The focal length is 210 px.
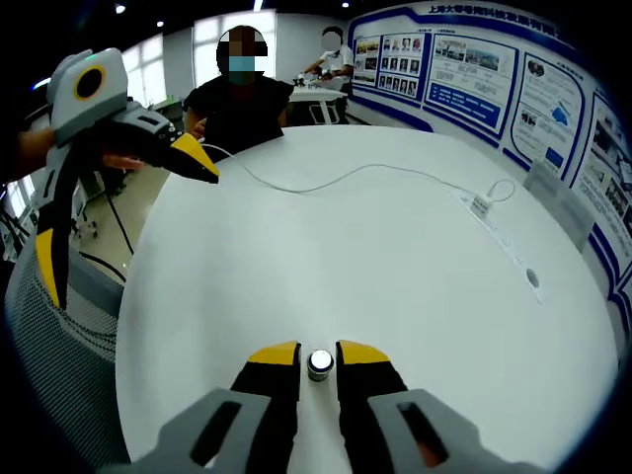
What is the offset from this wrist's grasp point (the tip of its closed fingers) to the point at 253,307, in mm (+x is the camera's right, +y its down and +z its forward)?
(-67, -1, 58)

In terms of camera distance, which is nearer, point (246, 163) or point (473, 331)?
point (473, 331)

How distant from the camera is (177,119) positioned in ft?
9.584

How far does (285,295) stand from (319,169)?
0.867ft

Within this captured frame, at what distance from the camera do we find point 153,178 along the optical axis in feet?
6.681

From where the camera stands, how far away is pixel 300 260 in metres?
0.226

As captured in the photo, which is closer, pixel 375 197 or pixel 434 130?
pixel 375 197

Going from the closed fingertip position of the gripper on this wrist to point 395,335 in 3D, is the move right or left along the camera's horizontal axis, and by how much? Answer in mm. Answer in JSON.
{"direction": "right", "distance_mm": 66}

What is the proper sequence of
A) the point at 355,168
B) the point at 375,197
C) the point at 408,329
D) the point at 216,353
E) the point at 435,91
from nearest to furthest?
the point at 216,353 → the point at 408,329 → the point at 375,197 → the point at 355,168 → the point at 435,91

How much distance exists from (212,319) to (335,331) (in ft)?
0.379

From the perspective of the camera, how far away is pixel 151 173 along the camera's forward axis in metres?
2.157

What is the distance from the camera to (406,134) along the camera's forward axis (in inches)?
24.87

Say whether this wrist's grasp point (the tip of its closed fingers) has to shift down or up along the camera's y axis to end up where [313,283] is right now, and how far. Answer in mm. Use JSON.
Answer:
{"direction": "up", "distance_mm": 21}

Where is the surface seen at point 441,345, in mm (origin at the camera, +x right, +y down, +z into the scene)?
(118, 98, 158)

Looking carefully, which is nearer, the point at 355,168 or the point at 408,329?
the point at 408,329

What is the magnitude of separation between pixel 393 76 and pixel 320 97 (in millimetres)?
1757

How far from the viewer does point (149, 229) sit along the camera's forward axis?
0.251 metres

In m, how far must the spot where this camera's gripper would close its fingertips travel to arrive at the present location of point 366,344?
0.059

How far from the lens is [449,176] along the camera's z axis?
416 mm

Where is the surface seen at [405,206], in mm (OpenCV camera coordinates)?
(135, -58, 306)

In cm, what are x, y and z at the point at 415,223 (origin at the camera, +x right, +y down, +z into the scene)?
(13.9, -2.9, 27.9)

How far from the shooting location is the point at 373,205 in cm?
30.2

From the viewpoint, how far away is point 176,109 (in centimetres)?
278.5

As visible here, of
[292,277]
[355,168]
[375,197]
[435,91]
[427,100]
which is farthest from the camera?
[427,100]

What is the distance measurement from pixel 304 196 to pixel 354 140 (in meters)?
0.312

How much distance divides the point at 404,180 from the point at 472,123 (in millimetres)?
2156

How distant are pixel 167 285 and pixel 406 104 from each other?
3.319 metres
